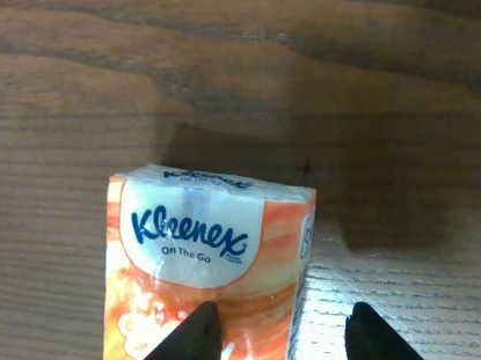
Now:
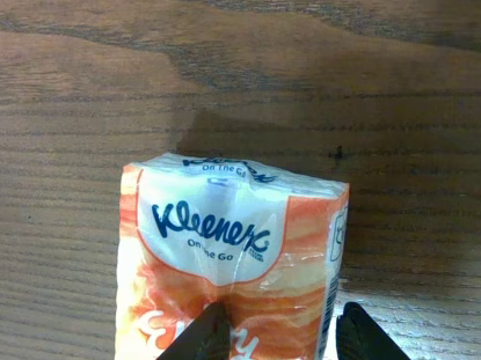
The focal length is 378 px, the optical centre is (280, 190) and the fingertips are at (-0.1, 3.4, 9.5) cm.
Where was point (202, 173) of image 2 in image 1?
[180, 183]
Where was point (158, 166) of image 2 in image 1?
[140, 176]
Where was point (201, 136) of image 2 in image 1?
[182, 149]
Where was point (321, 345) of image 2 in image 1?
[293, 337]
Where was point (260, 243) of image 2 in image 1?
[238, 246]
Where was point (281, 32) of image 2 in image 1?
[253, 59]
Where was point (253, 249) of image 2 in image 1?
[230, 253]
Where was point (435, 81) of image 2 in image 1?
[388, 104]
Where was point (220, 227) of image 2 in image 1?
[197, 228]
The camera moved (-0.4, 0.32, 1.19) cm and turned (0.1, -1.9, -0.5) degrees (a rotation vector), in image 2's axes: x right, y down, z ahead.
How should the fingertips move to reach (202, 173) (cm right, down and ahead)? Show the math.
Match in image 1: (180, 183)
Lens distortion: small, but the parallax is too slight for a reliable depth
Depth by eye ≈ 8.1 cm
Right of the camera = (x - centre x) × depth / focal length = (202 - 280) × 8.1 / 378 = -1.7 cm
Down from the camera = (y - centre y) × depth / focal length = (173 - 190) × 8.1 / 378 = -0.4 cm
From the fingertips = (right, down, depth) - fingertips = (-1.7, -0.4, 8.1) - (-0.1, 3.4, 9.5) = (-1.6, -3.8, -1.4) cm
Between the fingers? no
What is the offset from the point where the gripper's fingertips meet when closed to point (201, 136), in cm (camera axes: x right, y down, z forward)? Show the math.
Match in image 1: (182, 149)
Lens distortion: small, but the parallax is too slight for a reliable depth
Depth by eye ≈ 10.9 cm
Right of the camera = (x - centre x) × depth / focal length = (201 - 280) × 10.9 / 378 = -2.3 cm
Down from the camera = (y - centre y) × depth / focal length = (136 - 190) × 10.9 / 378 = -1.6 cm
From the fingertips = (right, down, depth) - fingertips = (-2.3, -1.6, 10.9) - (-0.1, 3.4, 9.5) = (-2.2, -5.0, 1.4) cm
Between the fingers? no
